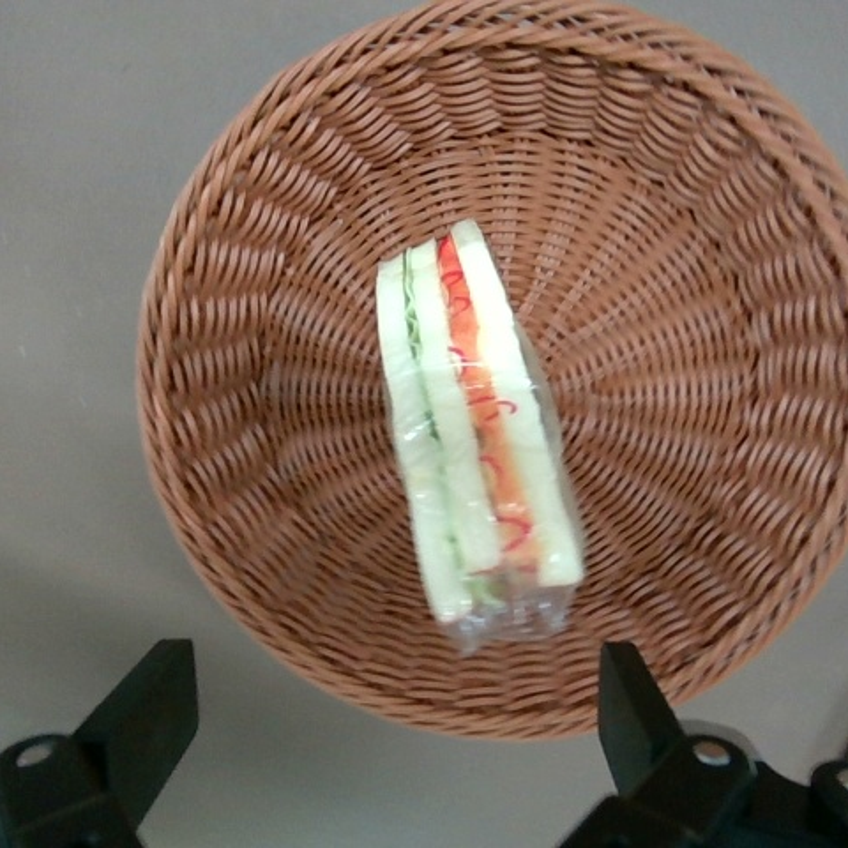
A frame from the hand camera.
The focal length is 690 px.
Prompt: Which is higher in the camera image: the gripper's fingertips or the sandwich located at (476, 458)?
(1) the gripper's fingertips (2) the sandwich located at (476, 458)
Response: 2

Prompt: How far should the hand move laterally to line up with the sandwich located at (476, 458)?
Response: 2.0cm to the right

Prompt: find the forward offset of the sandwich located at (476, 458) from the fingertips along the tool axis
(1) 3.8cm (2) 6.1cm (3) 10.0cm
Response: 2

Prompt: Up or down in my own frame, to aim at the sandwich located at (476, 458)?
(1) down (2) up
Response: 2

